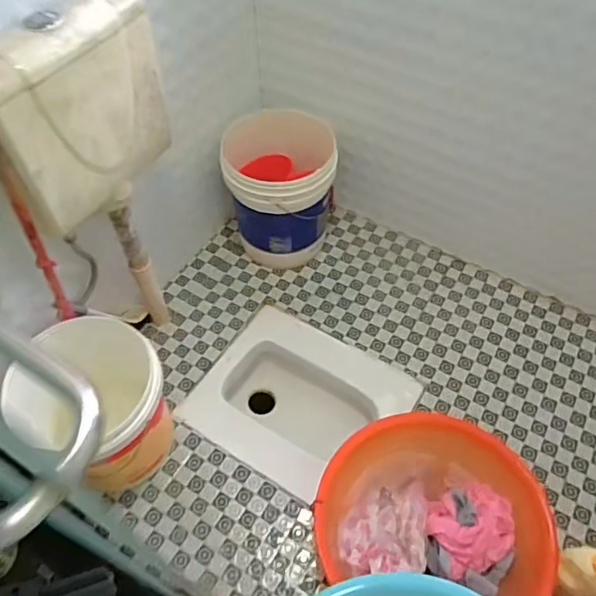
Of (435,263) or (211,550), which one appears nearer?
(211,550)

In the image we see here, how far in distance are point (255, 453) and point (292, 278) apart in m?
0.571

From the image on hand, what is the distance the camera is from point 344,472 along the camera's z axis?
123.4 centimetres

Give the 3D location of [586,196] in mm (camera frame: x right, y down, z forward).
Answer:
(743, -262, 1422)

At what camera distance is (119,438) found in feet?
3.562

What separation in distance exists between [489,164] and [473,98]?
0.663 ft

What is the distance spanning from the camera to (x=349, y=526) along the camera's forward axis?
123.9cm

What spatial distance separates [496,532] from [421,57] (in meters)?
1.146

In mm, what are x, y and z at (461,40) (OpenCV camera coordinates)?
(392, -619, 1325)

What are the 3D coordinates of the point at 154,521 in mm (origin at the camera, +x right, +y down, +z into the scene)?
(-337, 523, 1290)

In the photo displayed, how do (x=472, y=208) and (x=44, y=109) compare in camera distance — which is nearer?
(x=44, y=109)

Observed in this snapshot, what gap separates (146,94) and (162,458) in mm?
845

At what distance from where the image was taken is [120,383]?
1128 mm

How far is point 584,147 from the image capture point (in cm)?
133.8

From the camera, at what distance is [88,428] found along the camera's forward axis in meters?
0.419

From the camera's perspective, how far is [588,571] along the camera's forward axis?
101.8 centimetres

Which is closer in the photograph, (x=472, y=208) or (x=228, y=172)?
(x=228, y=172)

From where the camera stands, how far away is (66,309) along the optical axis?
48.60 inches

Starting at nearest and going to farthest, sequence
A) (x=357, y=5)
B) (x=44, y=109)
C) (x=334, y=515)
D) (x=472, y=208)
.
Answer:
(x=44, y=109) → (x=334, y=515) → (x=357, y=5) → (x=472, y=208)

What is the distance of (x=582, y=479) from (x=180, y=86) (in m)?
1.375

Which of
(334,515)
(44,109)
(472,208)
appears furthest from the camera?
(472,208)

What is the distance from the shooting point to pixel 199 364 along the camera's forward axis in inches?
60.41

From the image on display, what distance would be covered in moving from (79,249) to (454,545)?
3.404ft
